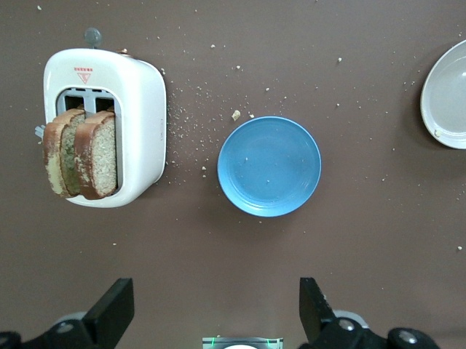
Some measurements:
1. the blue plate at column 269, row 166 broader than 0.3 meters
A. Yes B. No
B
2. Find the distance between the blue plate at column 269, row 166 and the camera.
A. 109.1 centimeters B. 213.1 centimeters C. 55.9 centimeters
C
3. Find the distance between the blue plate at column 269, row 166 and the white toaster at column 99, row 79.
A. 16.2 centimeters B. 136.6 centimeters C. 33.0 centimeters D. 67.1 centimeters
C
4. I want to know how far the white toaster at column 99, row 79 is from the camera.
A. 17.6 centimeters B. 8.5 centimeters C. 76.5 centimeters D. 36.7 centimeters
D
